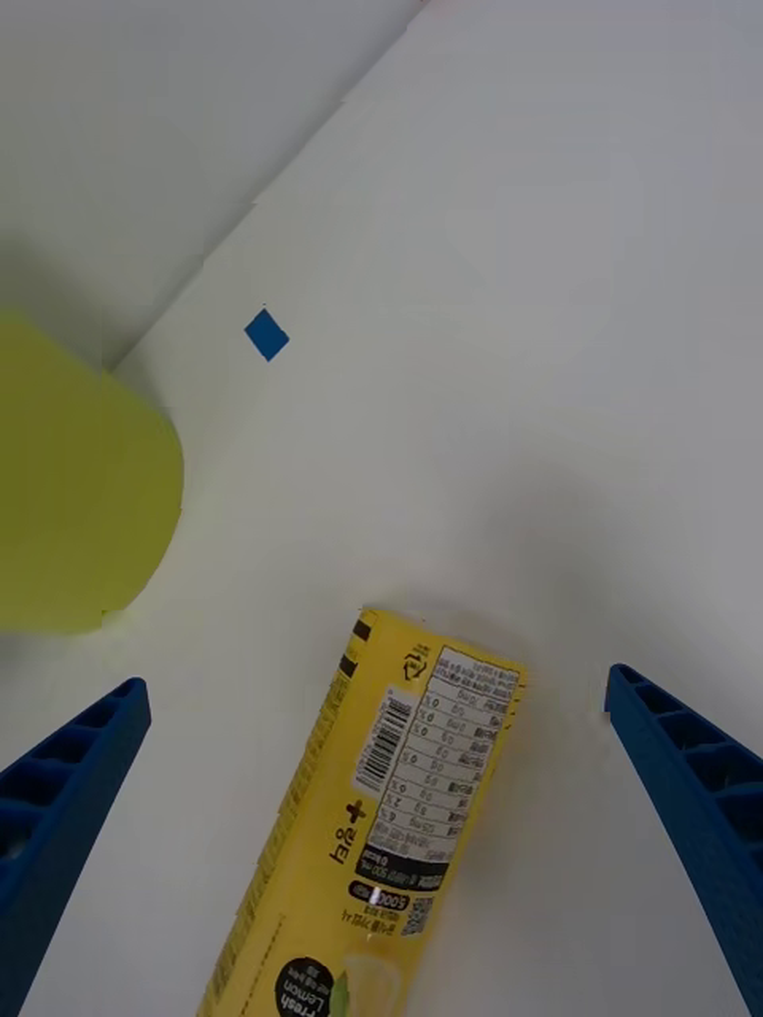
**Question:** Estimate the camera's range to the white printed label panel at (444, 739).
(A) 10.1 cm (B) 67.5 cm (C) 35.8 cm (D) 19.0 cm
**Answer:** (D)

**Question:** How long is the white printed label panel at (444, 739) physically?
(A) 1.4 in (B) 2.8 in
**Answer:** (B)

